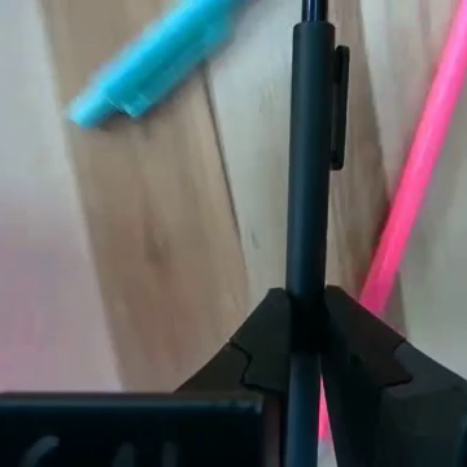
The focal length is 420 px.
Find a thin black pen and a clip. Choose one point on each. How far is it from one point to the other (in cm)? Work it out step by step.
Thin black pen: pixel (308, 144), depth ≈ 9.4 cm
Clip: pixel (340, 109), depth ≈ 10.3 cm
Difference in the image plane ≈ 1.4 cm
Depth difference = 10.3 − 9.4 = 0.9 cm
Distance = √(difference in the image plane² + depth difference²) = √(1.4² + 0.9²) = 1.7 cm
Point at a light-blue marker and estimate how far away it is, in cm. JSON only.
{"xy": [164, 59], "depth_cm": 11.3}
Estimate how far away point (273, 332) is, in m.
0.08
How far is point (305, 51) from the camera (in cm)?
9.2
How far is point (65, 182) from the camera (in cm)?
12.2
